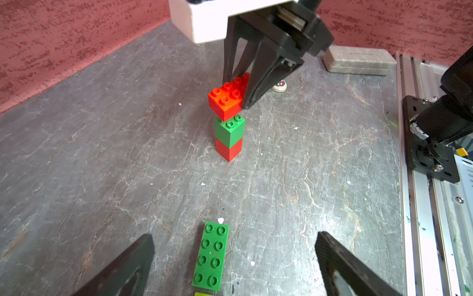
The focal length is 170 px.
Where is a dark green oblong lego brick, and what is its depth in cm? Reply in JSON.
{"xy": [230, 128], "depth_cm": 22.8}
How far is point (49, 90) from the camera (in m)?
0.364
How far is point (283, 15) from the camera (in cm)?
13.7
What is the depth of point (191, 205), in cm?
24.5
